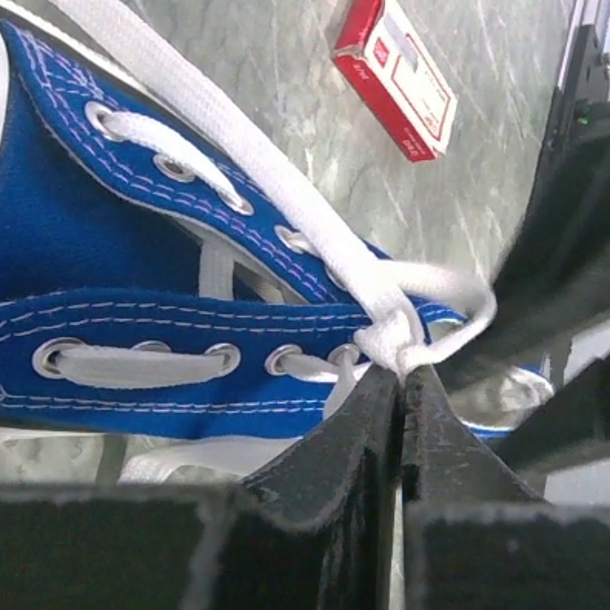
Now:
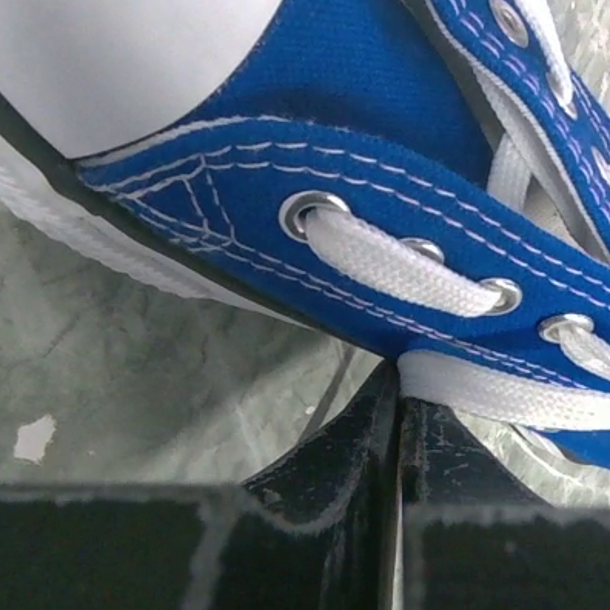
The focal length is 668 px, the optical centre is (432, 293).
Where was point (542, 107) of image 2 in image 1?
[216, 218]
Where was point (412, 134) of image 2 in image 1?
[120, 273]
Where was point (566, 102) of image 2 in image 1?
[238, 206]
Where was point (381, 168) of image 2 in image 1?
[94, 307]
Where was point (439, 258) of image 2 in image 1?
[166, 349]
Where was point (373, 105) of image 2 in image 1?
[81, 265]
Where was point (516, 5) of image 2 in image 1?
[171, 157]
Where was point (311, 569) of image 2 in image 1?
on the gripper
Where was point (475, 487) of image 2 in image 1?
on the gripper
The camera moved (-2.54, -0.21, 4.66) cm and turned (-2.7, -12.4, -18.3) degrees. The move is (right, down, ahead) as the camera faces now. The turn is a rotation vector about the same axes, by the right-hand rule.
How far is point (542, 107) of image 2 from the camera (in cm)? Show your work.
Same point in image 1: (216, 218)
Lens distortion: small
With the camera's turn undone = (216, 218) rotated by (2.7, 12.4, 18.3) degrees = (402, 150)
Shift in x = 402 - 542 = -140 px
Pixels from centre = 402 - 432 = -30 px
Depth = (focal length · move right - pixels from centre · move ahead) / shift = (668 · (-2.54) - (-30) · 4.66) / (-140) = (-1696.72 - (-139.8)) / (-140) = -1556.92 / (-140) = 11.1 cm
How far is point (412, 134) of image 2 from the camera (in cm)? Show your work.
Same point in image 1: (120, 273)
Lens distortion: small
With the camera's turn undone = (120, 273) rotated by (2.7, 12.4, 18.3) degrees = (304, 175)
Shift in x = 304 - 412 = -108 px
Pixels from centre = 304 - 432 = -128 px
Depth = (focal length · move right - pixels from centre · move ahead) / shift = (668 · (-2.54) - (-128) · 4.66) / (-108) = (-1696.72 - (-596.48)) / (-108) = -1100.24 / (-108) = 10.2 cm
